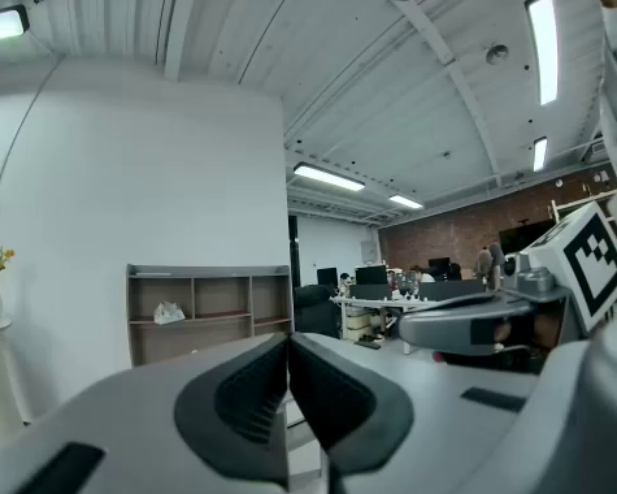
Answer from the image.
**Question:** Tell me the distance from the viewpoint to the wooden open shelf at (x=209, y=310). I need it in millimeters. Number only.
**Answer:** 1000

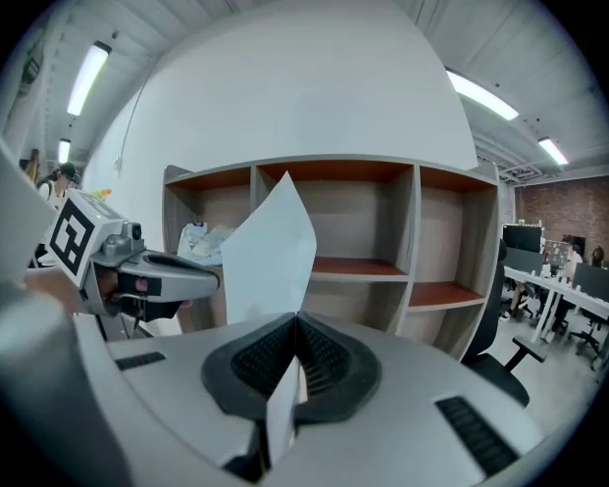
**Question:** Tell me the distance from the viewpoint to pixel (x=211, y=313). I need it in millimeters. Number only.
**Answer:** 501

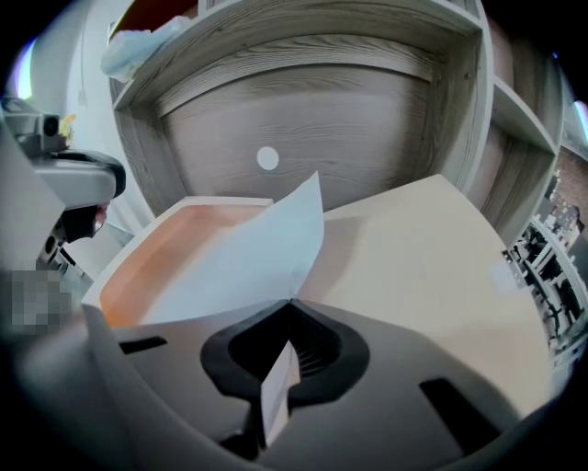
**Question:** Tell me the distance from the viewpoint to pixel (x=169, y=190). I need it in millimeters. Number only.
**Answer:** 325

